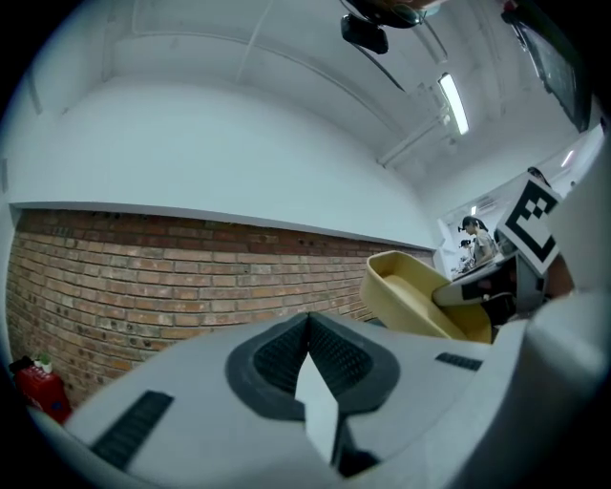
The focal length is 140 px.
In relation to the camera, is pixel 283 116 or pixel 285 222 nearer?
pixel 285 222

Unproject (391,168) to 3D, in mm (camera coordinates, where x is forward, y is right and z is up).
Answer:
(2208, 1551, 1356)

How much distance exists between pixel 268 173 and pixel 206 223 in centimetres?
43.4

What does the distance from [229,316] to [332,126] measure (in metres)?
2.14

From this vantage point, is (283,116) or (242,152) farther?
(283,116)

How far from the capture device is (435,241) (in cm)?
236.1

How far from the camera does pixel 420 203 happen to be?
262.4 centimetres

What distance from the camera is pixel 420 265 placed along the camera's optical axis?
182 millimetres

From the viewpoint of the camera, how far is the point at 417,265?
0.18 meters

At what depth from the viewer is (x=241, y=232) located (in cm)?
72.8

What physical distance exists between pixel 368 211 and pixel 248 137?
1087 mm

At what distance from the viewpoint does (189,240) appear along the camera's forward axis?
1.911 ft

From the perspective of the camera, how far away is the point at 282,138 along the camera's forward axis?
0.93 meters

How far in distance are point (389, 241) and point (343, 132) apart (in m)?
1.52

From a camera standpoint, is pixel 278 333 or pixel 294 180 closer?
pixel 278 333

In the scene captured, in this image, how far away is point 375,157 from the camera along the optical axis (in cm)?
189.6

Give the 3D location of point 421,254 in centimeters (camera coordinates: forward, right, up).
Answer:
(201.4, 191.4, -18.3)

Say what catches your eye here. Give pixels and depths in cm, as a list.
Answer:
- container (417, 298): 17.1 cm
